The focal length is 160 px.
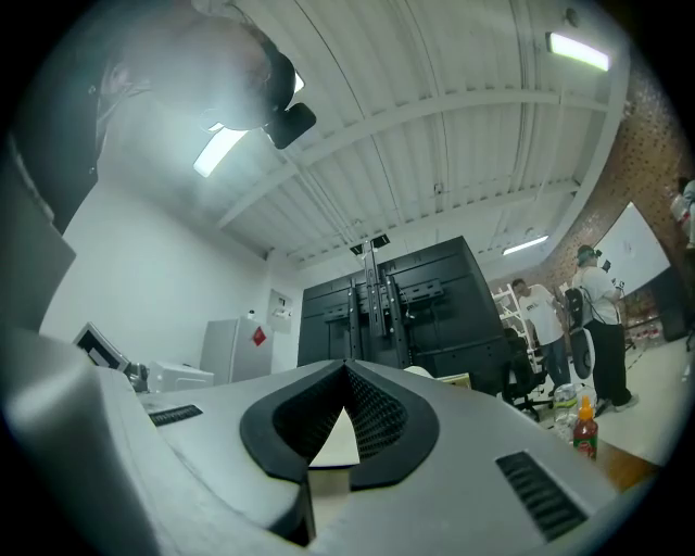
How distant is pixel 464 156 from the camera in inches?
56.05

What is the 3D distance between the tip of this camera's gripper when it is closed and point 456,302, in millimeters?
797

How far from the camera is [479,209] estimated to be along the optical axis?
1.945 meters

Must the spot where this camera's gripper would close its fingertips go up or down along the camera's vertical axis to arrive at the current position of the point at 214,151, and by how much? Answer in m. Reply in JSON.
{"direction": "up", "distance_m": 1.087}

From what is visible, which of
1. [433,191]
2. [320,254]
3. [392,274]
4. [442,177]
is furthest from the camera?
[320,254]

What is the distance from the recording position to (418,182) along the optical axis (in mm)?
1785

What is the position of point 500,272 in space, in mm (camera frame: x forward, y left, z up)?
(2980, -3525, 121)

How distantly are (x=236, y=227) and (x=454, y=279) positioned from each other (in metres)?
2.778

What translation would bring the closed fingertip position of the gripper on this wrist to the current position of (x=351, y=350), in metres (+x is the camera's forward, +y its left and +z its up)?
(0.638, -0.025, -0.296)

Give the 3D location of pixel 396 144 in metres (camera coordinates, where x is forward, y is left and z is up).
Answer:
(1.390, -0.512, 1.373)

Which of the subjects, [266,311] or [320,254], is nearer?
[266,311]

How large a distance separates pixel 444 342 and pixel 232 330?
1627 millimetres

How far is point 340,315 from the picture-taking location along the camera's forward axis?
0.919 metres

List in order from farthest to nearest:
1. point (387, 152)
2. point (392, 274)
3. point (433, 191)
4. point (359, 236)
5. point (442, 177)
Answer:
point (359, 236) → point (433, 191) → point (442, 177) → point (387, 152) → point (392, 274)

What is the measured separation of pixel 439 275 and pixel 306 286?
2638 millimetres

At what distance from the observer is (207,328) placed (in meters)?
1.402

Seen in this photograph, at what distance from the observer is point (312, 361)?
97.2cm

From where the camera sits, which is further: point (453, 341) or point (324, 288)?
point (324, 288)

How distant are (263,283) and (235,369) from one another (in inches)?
57.28

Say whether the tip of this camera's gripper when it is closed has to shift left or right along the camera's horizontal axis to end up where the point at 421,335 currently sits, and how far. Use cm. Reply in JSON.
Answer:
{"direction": "right", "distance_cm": 36.1}

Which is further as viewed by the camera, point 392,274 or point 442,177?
point 442,177

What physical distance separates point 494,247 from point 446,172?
100.94 inches

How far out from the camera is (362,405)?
80 mm

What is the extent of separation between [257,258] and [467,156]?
3232 millimetres

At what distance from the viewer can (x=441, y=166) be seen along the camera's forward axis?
5.149ft

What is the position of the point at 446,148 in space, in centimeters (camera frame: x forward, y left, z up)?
(136.7, -109.8, 142.8)

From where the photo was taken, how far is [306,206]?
6.710 feet
